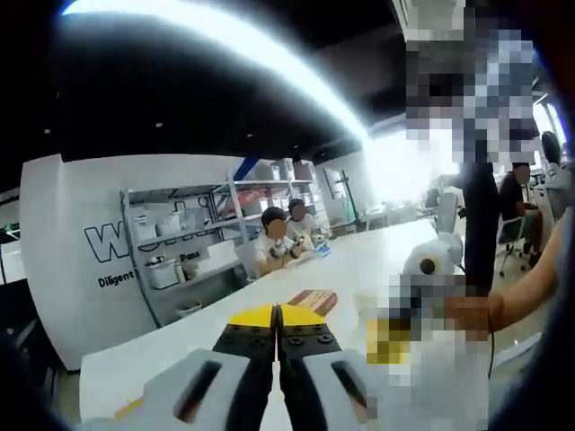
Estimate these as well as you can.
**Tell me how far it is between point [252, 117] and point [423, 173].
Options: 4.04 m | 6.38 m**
4.04 m

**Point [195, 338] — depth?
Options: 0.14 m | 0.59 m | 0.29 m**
0.59 m

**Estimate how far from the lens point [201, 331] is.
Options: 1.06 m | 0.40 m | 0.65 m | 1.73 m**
0.65 m

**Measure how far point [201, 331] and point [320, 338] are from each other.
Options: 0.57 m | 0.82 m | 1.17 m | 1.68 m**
0.82 m

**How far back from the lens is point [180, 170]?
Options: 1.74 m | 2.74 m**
2.74 m

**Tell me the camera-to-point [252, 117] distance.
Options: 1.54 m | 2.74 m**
2.74 m

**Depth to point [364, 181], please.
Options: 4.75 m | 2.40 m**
4.75 m

